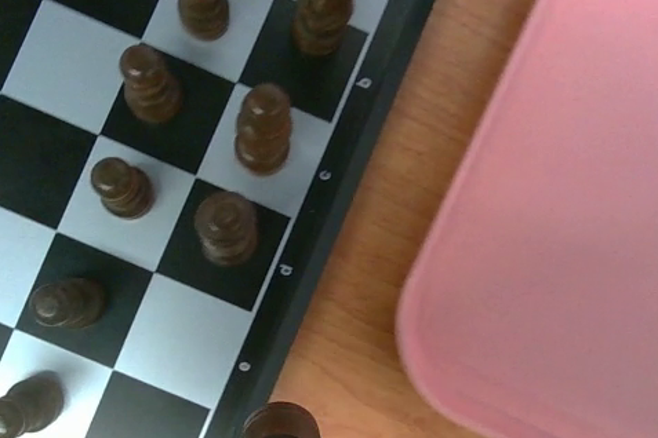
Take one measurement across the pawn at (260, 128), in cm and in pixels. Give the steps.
True size: about 1.4 cm
Endpoints: (237, 127), (291, 131)
Size in pixels = sqrt((291 - 237)^2 + (131 - 127)^2) = 54 px
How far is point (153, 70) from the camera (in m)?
0.14
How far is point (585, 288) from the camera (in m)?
0.19
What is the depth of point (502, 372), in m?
0.18
